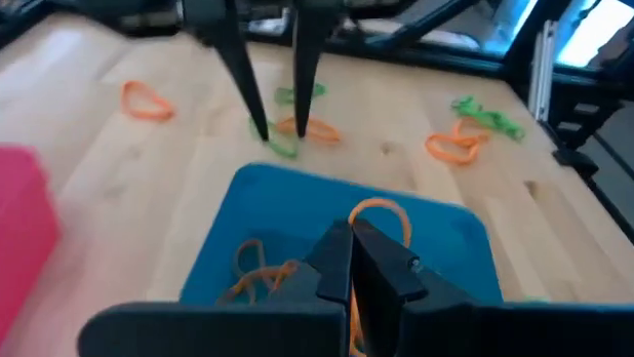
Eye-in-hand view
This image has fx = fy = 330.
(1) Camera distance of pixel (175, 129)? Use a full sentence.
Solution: The camera sees pixel (175, 129) at a depth of 13.9 in.
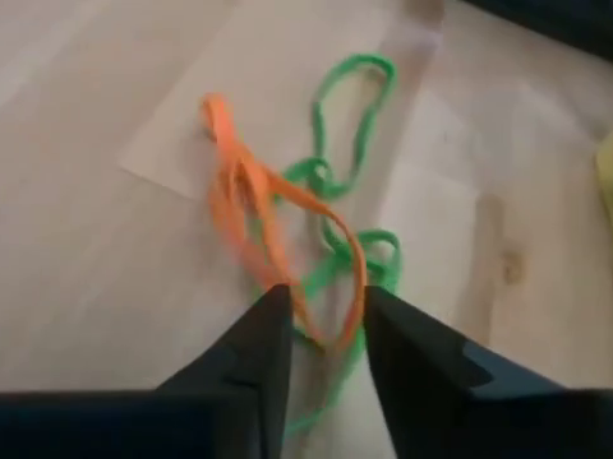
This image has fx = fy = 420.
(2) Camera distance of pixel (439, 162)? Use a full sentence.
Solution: The camera sees pixel (439, 162) at a depth of 6.9 in.
